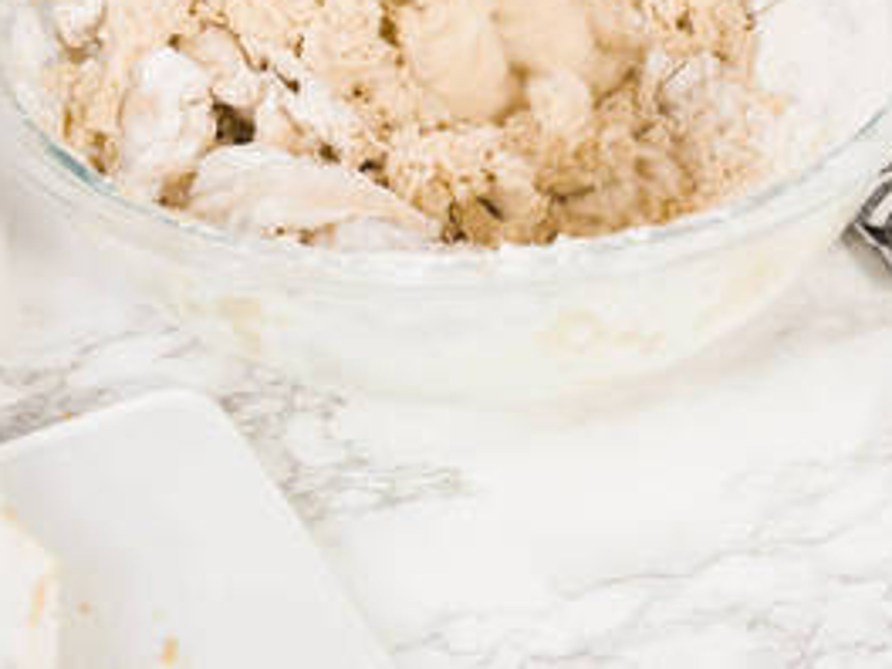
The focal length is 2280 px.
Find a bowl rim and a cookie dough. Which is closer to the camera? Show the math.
Bowl rim: pixel (430, 268), depth ≈ 58.4 cm
Cookie dough: pixel (413, 35), depth ≈ 70.2 cm
Depths: 58.4 < 70.2
Closer: bowl rim
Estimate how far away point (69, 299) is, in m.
0.70
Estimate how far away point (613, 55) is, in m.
0.75
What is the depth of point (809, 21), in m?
0.74
